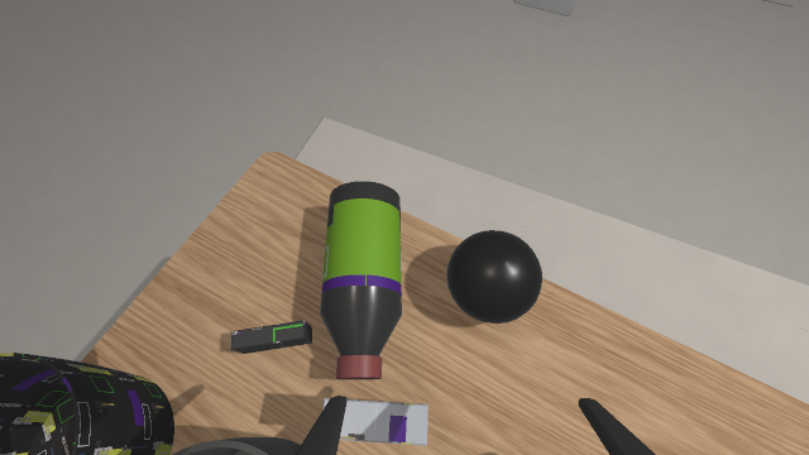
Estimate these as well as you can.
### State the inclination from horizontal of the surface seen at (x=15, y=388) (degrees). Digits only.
87

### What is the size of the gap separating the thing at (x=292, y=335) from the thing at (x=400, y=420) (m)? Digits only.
0.047

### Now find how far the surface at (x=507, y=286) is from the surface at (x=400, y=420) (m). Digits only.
0.101

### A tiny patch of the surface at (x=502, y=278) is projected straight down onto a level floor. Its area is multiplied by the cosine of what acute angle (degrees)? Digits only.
21

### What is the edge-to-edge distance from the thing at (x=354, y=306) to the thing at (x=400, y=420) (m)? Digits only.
0.012

